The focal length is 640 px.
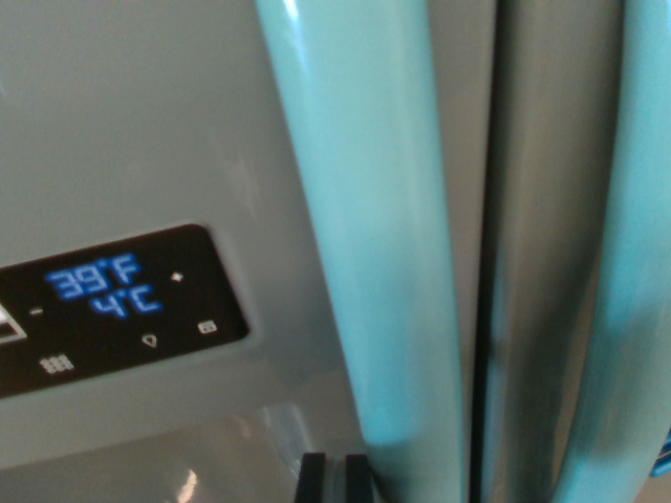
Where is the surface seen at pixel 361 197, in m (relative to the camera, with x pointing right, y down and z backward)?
(0.003, -0.010, -0.102)

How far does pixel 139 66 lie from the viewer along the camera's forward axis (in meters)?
0.117

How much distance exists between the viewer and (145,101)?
12.1 centimetres

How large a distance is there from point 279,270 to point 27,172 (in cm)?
5.5

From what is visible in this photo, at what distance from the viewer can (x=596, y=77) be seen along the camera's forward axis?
111 millimetres

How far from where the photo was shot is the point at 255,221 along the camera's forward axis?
0.139 metres

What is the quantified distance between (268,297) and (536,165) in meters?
0.068

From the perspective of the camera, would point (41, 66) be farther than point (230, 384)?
No

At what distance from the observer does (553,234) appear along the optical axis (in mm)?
128

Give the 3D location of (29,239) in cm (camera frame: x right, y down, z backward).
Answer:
(-6.6, -0.4, -13.8)

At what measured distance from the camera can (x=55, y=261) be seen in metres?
0.142

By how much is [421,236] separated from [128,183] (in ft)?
0.206

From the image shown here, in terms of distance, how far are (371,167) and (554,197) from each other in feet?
0.142

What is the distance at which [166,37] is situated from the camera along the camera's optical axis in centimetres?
11.4

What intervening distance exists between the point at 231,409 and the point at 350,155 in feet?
0.333

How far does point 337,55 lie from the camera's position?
0.092 metres

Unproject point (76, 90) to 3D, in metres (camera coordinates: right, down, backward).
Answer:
(-0.049, -0.031, -0.119)

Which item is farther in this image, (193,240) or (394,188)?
(193,240)

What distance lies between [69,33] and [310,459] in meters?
0.099

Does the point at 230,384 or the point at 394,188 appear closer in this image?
the point at 394,188

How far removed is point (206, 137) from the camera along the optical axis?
126 millimetres
